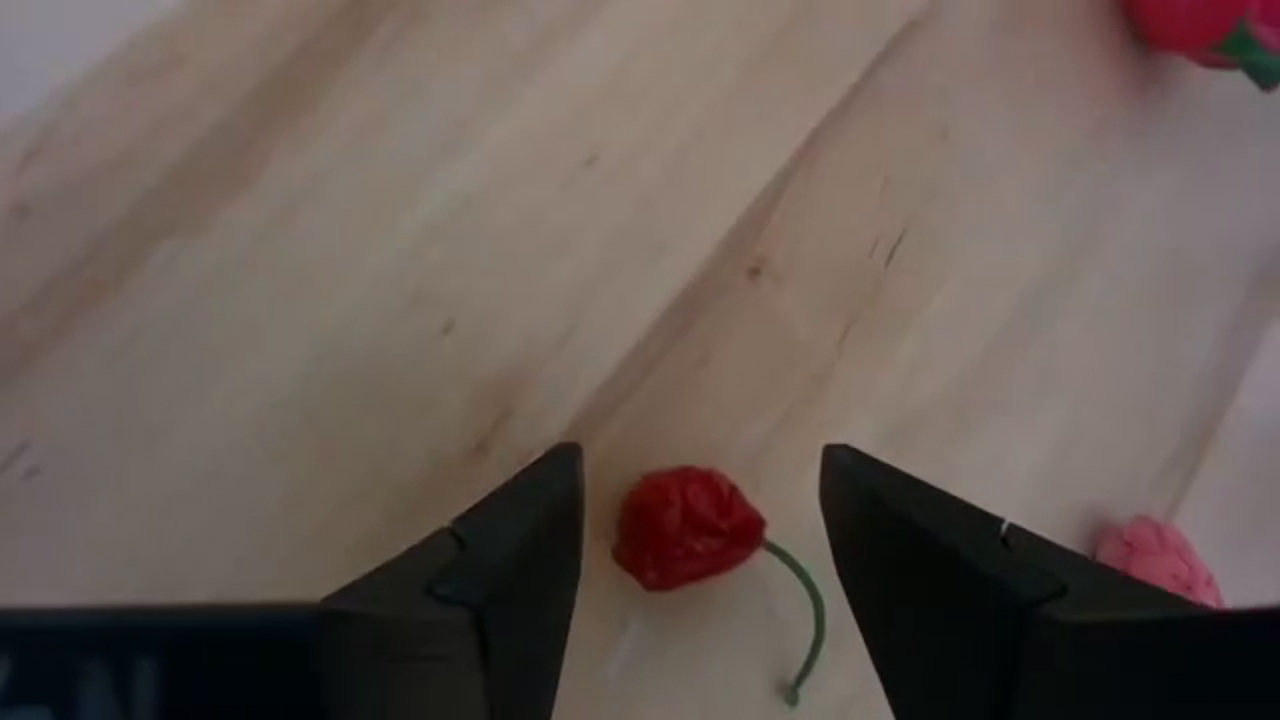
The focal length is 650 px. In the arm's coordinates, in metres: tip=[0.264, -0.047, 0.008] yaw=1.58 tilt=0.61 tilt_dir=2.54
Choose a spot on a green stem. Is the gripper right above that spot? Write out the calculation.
Green stem: pixel (819, 615)
Where the gripper would land: (692, 478)
Gap right in the picture ≈ 0.036 m
Gap up in the picture ≈ -0.029 m
Picture right, in the arm's axes = (cos(yaw), sin(yaw)) = (cos(1.58), sin(1.58)) = (-0.009, 1.000)
Picture up, in the arm's axes = (-sin(yaw), cos(yaw)) = (-1.000, -0.009)
Move = gap right * picture right + gap up * picture up = 0.036 * (-0.009, 1.000) + (-0.029) * (-1.000, -0.009) = (0.029, 0.036) m
Target = tip + move = (0.264, -0.047) + (0.029, 0.036) = (0.293, -0.011) m
Length of the move = sqrt(0.029^2 + 0.036^2) = 0.046 m
Lined up (within 0.02 m)? 0.046 >= 0.02, so no
